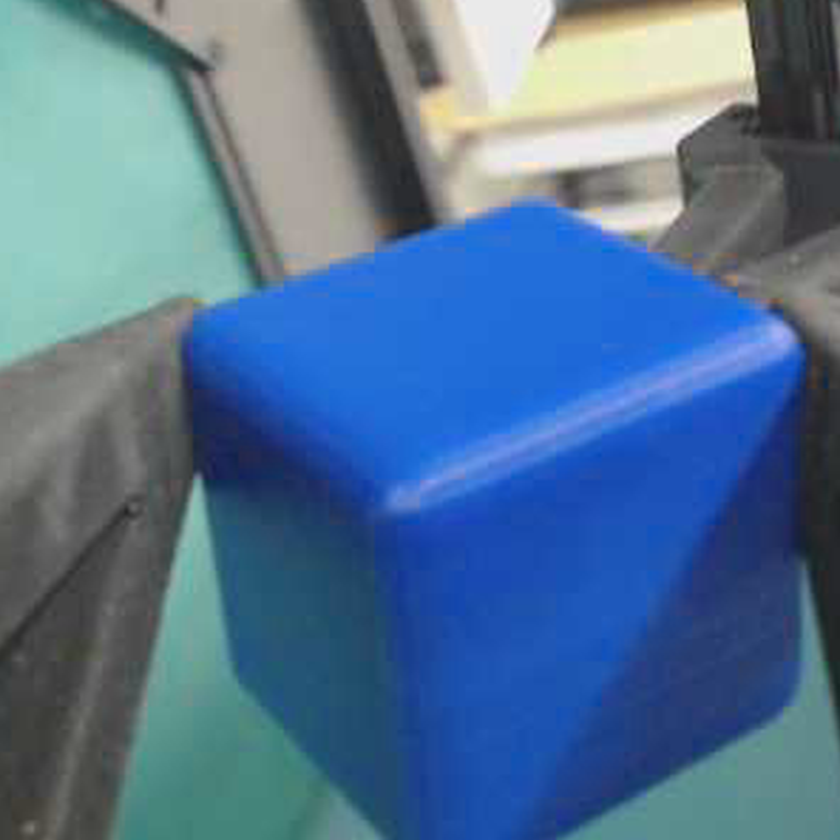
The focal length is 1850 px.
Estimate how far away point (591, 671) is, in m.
0.15
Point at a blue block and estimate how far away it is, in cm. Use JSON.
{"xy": [500, 438], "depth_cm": 13.9}
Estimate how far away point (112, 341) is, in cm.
13.9
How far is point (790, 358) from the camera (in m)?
0.14
